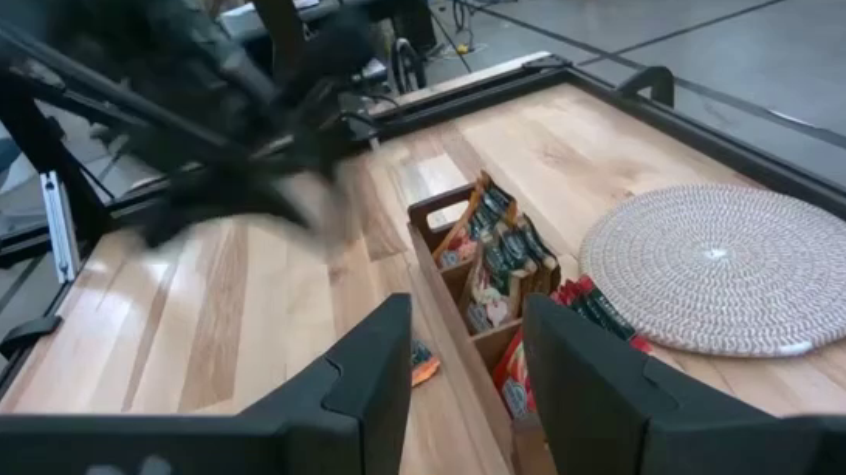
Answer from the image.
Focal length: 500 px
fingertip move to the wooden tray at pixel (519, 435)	right by 2 inches, down by 5 inches, forward by 4 inches
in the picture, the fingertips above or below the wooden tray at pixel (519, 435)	above
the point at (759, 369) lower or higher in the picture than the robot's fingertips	lower
